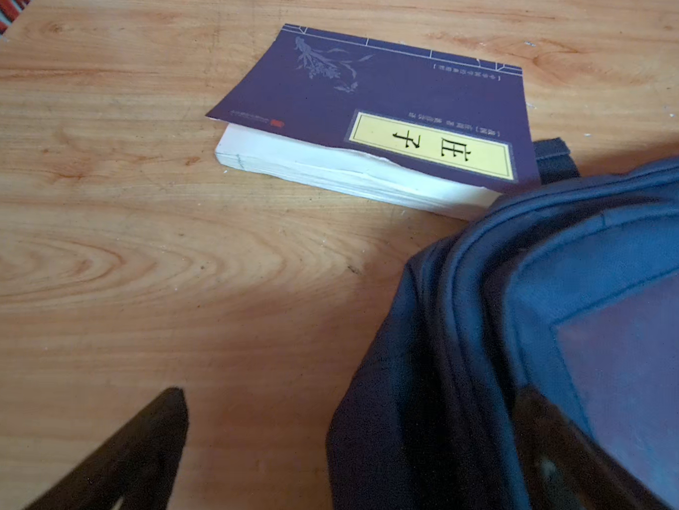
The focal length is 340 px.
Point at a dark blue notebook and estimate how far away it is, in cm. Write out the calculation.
Pixel: (428, 109)
Opposite edges: (251, 70), (529, 134)
Span in pixels = √((529 − 251)² + (134 − 70)²) = 285 px
Physical span ≈ 19.7 cm
Distance = focal length × physical span ÷ span in pixels = 340 × 19.7 ÷ 285 = 23.5 cm
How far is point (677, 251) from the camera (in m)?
0.144
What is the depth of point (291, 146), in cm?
20.0
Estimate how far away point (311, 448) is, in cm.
14.1
